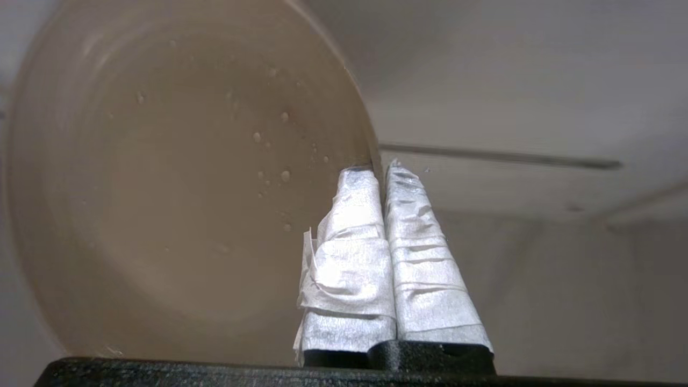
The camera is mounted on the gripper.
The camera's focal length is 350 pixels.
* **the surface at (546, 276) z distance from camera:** 49.3 cm
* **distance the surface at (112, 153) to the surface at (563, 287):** 55.2 cm
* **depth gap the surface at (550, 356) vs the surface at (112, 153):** 30.6 cm
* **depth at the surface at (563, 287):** 48.9 cm
